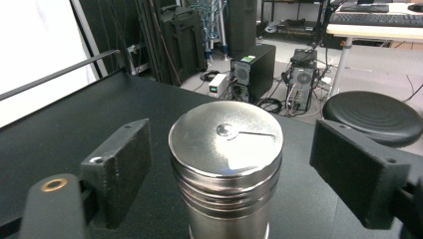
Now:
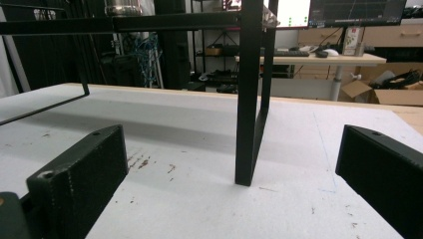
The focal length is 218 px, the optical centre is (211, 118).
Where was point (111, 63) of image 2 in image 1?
[171, 20]
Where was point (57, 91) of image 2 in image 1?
hidden
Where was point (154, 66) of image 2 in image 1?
[216, 19]
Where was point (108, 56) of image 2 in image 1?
[168, 10]
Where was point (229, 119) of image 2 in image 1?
out of view
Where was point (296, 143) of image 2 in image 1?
out of view
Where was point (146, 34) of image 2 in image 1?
out of view
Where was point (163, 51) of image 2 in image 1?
[227, 1]
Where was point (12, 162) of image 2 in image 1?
out of view
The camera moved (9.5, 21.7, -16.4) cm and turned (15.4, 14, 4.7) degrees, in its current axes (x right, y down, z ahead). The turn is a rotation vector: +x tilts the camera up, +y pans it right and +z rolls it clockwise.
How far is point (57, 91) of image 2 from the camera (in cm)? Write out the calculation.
Same point in image 1: hidden, so can't triangulate
Depth by eye ≈ 54.0 cm
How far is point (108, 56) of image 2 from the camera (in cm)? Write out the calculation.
Same point in image 1: (168, 10)
Lens distortion: small
With the camera's turn undone = (168, 10) rotated by (-15.4, -14, -4.7) degrees = (109, 76)
Parallax in y = 76 − 56 = 20 px
Pixels from centre = 76 − 118 = -42 px
Depth = (focal length × move down − pixels from centre × move ahead) ÷ parallax = (218 × 21.7 − (-42) × (-16.4)) ÷ 20 = (4730.6 − 688.8) ÷ 20 = 4041.8 ÷ 20 = 202.1 cm
